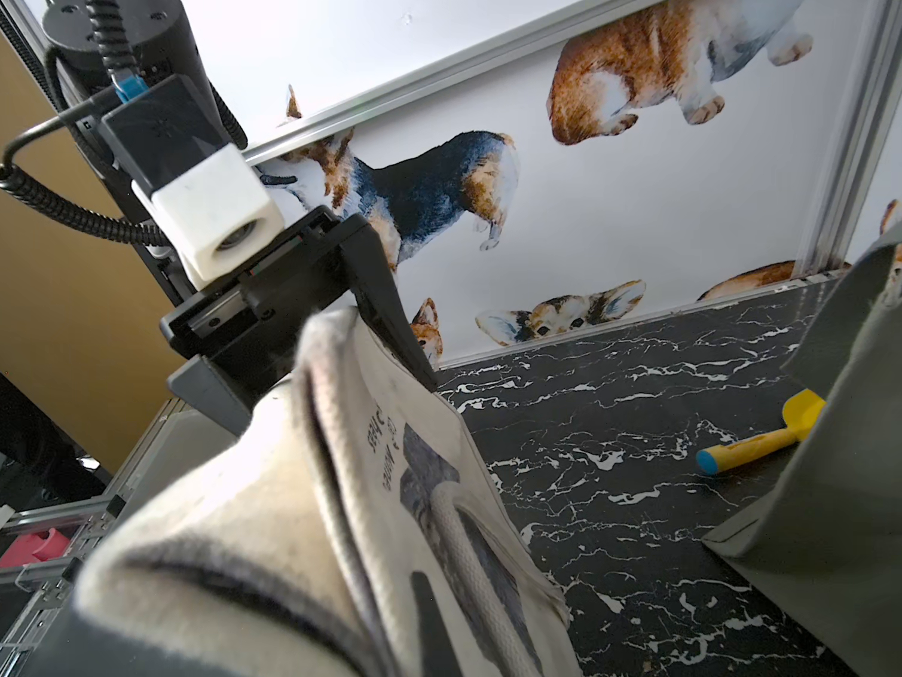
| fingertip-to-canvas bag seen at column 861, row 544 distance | 15 in. |
